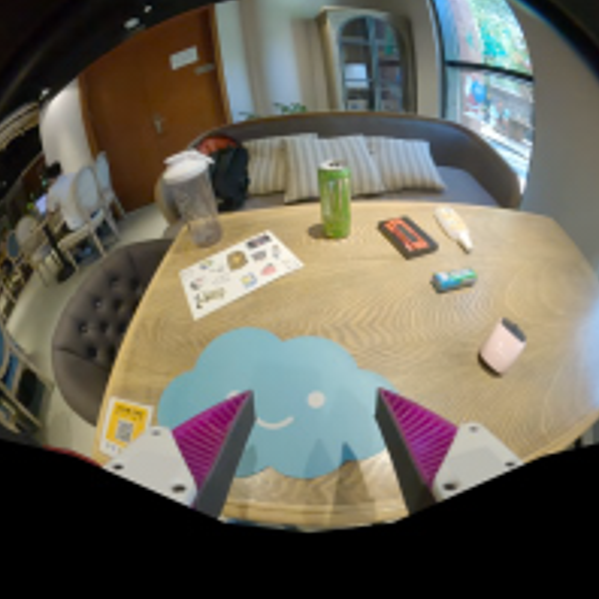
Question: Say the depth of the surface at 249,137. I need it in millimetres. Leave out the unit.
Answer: 1374

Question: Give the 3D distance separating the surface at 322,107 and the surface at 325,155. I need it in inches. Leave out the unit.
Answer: 68.4

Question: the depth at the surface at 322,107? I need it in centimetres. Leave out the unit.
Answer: 226.2

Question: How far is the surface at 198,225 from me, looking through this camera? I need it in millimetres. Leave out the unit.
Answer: 526

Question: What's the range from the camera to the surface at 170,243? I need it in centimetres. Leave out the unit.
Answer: 77.9

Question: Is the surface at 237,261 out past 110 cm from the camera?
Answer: No

